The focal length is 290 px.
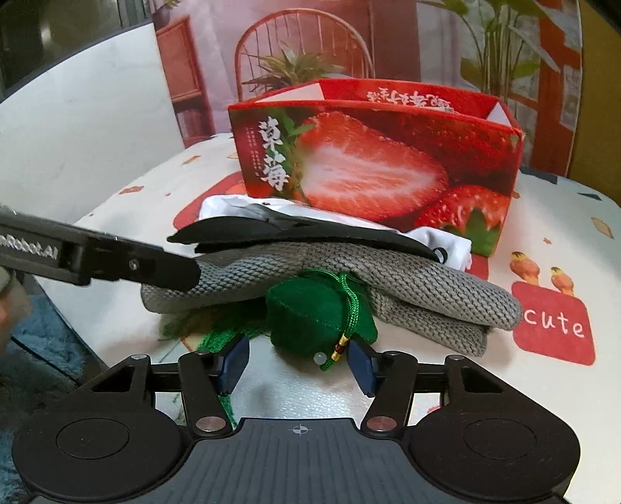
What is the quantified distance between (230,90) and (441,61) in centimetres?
64.6

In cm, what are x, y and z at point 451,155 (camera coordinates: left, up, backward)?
(-13.4, 10.0, -21.1)

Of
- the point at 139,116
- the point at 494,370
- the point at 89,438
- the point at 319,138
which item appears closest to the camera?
the point at 89,438

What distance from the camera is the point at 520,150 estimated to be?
0.169 meters

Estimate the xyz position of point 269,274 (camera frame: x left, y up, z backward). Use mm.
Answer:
(19, -2, -204)

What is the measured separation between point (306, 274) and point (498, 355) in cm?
16.2

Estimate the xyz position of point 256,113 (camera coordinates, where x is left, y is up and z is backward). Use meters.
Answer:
(0.045, 0.179, -0.294)

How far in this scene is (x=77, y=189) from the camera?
39.07 inches

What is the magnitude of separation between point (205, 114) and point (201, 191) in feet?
2.149

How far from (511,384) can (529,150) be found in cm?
63.8

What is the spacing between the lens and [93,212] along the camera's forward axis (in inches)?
19.07

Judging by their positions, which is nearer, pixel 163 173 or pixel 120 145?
pixel 163 173

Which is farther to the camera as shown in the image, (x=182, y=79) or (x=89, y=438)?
(x=182, y=79)

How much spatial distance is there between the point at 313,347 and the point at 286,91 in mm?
392

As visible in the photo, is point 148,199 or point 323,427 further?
point 148,199

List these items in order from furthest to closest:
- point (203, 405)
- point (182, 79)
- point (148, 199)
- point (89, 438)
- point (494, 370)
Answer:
point (182, 79)
point (148, 199)
point (494, 370)
point (203, 405)
point (89, 438)

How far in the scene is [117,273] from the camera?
0.459ft

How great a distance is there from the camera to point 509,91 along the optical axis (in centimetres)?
42.8

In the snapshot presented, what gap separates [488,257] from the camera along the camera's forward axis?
25.0cm

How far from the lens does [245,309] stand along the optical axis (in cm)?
23.6

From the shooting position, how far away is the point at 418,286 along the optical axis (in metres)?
0.184

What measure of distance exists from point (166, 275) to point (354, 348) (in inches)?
4.62

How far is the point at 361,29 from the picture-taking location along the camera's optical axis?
1.666ft
